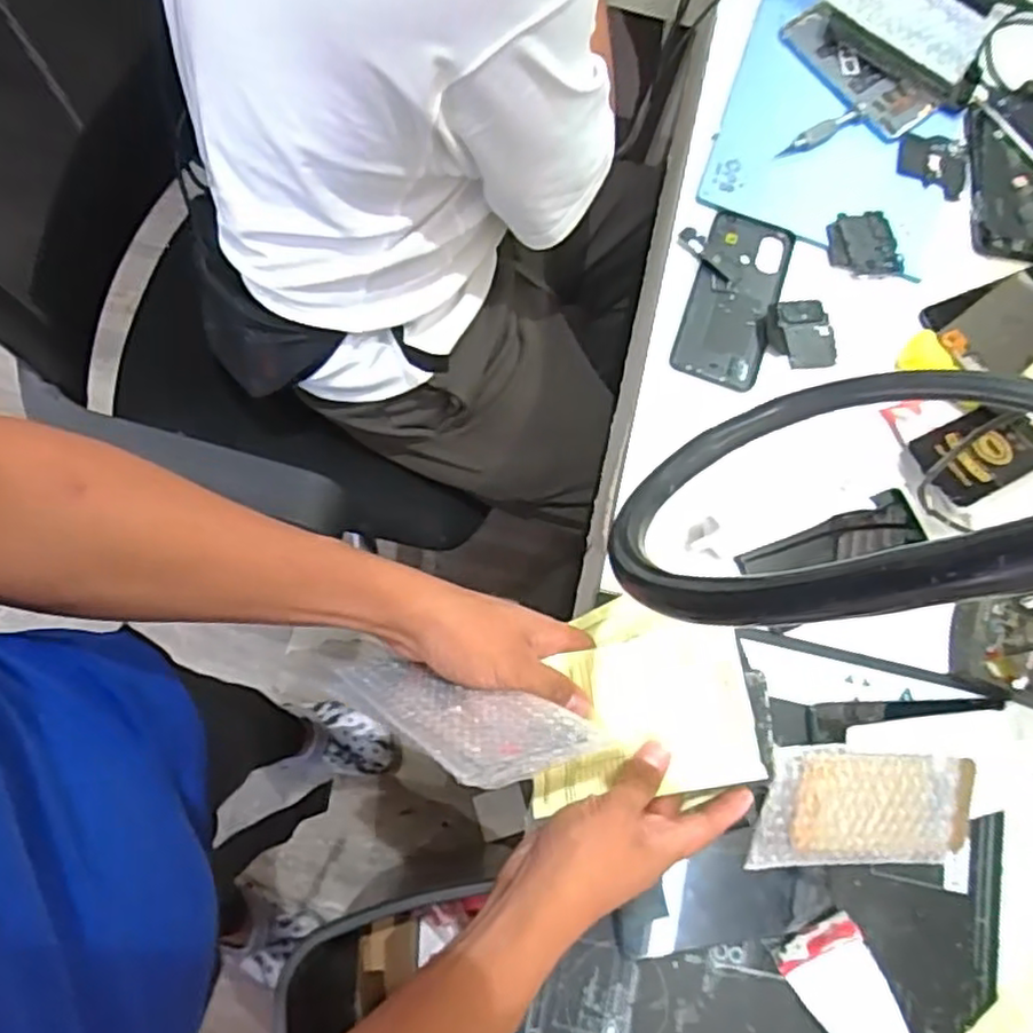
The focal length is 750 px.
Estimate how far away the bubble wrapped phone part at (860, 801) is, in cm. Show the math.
Edges: (760, 810), (969, 810)
Actual span: about 14.7 cm
Span in the image = 969 - 760 = 209 px
Depth = focal length * actual span / span in the image = 750 * 14.7 / 209 = 52.8 cm
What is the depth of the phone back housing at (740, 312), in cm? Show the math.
Edges: (743, 216), (700, 379)
Actual span: about 14.6 cm
Span in the image = sqrt((743 - 700)^2 + (379 - 216)^2) = 169 px
Depth = focal length * actual span / span in the image = 750 * 14.6 / 169 = 64.8 cm
